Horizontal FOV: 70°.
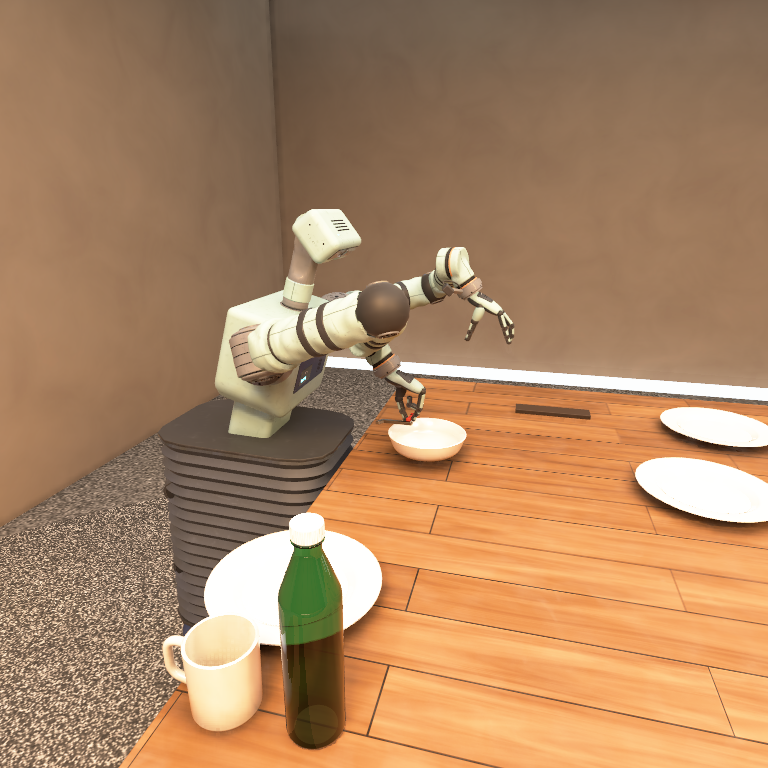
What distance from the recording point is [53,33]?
241.9cm

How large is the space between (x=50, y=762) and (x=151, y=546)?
36.19 inches

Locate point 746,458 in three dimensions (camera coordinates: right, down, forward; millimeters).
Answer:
(837, 172, 1258)

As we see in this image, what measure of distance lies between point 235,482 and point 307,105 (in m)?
4.023

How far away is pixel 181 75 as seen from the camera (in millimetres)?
3301

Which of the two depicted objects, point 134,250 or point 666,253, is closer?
point 134,250

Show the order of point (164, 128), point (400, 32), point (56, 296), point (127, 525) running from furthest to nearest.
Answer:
point (400, 32)
point (164, 128)
point (56, 296)
point (127, 525)

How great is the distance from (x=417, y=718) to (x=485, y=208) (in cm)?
417.8

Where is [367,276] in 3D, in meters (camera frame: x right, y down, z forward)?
(-0.143, -0.933, 4.729)

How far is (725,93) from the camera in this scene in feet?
12.196

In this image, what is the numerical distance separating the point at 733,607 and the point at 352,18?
4638 mm

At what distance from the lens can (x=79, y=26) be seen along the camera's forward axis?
2.551m

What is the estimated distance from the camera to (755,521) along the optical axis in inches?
37.94

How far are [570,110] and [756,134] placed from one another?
1253 mm

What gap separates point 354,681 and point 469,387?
46.29 inches

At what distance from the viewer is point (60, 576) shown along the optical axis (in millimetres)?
2053

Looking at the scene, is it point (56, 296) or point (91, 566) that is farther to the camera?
point (56, 296)

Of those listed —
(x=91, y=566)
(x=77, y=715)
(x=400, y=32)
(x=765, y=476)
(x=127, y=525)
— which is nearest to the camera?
(x=765, y=476)

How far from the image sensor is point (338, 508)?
1045 mm

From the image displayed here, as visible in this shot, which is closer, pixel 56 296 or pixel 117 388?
pixel 56 296

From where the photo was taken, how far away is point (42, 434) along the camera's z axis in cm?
253.4

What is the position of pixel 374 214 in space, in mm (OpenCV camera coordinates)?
(-79, -1417, 4553)

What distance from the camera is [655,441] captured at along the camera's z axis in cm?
134.7
